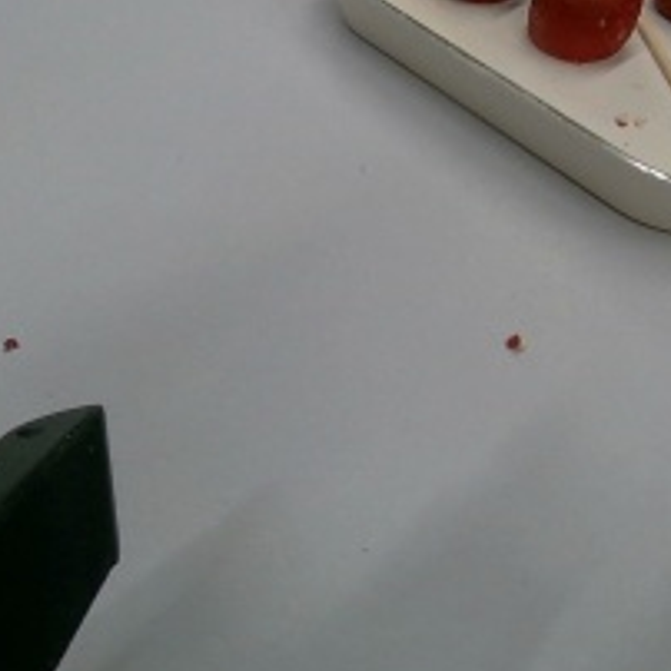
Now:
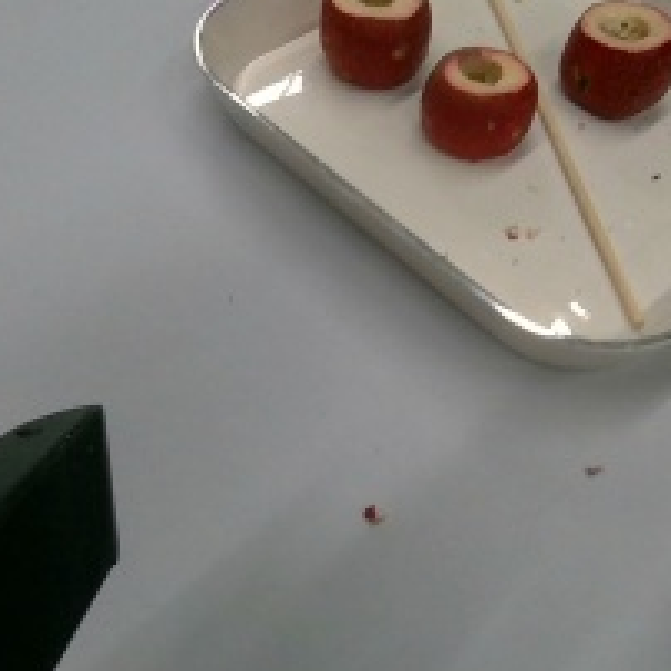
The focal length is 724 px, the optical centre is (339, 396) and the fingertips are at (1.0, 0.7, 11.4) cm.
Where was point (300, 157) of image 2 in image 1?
[426, 38]
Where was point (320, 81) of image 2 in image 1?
out of view
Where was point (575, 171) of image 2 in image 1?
out of view
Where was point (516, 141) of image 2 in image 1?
[619, 45]
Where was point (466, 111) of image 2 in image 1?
[580, 6]
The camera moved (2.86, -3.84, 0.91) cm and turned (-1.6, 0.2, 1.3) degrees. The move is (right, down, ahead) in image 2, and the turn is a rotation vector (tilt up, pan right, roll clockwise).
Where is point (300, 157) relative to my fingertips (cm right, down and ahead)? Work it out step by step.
Match in image 1: (426, 38)
Lens distortion: small
With the camera's turn undone = (426, 38) rotated by (1.6, -0.2, -1.3) degrees = (416, 11)
Shift in y = 11 − 157 = -146 px
Pixels from centre = 11 − 396 = -385 px
Depth = (focal length × move down − pixels from centre × move ahead) / shift = (724 × (-3.84) − (-385) × 0.91) / (-146) = (-2780.16 − (-350.35)) / (-146) = -2429.81 / (-146) = 16.6 cm
Right of the camera = (x − centre x) × depth / focal length = (300 − 339) × 16.6 / 724 = -0.9 cm
Down from the camera = (y − centre y) × depth / focal length = (157 − 396) × 16.6 / 724 = -5.5 cm
From the fingertips = (right, down, depth) − fingertips = (-0.9, -5.5, 16.6) − (1.0, 0.7, 11.4) = (-1.9, -6.2, 5.2) cm
Between the fingers? no
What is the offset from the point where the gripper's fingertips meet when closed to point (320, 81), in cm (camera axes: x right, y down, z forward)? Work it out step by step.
Match in image 1: out of view, so can't triangulate
Estimated depth ≈ 20.3 cm
Right of the camera = (x − centre x) × depth / focal length = (320 − 339) × 20.3 / 724 = -0.5 cm
Down from the camera = (y − centre y) × depth / focal length = (81 − 396) × 20.3 / 724 = -8.8 cm
From the fingertips = (right, down, depth) − fingertips = (-0.5, -8.8, 20.3) − (1.0, 0.7, 11.4) = (-1.5, -9.5, 8.9) cm
Between the fingers? no
